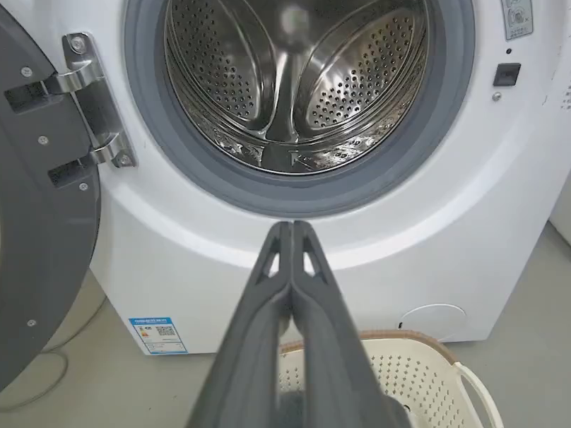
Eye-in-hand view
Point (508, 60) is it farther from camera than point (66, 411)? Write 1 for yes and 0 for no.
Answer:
0
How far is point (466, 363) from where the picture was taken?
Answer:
Point (466, 363) sits about 582 mm away.
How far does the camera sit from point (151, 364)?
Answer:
It's about 646 mm away.
